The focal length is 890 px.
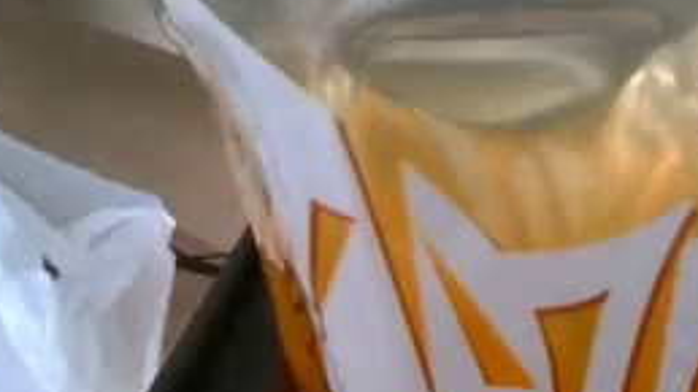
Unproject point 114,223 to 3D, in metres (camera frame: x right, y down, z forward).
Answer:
(-0.094, 0.012, 0.368)

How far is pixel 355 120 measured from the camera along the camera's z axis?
0.08 m

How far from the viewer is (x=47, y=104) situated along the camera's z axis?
0.73 metres

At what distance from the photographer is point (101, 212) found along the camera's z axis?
0.37m

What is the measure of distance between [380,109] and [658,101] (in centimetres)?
2.4

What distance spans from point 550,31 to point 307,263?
3.0 cm

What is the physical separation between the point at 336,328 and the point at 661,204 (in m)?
0.03

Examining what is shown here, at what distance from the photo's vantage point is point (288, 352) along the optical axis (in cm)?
9.0

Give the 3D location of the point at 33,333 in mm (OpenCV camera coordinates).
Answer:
(-104, 46, 301)

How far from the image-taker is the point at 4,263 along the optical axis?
1.014 ft

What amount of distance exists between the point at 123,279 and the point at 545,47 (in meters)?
0.29

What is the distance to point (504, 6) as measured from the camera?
0.251 feet

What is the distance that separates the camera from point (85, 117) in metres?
0.71

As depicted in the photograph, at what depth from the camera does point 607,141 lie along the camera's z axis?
75 mm

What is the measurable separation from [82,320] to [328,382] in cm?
24.9

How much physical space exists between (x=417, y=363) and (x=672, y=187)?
28 millimetres

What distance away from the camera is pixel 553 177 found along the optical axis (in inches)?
2.96

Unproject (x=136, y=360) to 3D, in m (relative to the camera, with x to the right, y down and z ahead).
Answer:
(-0.075, 0.059, 0.319)
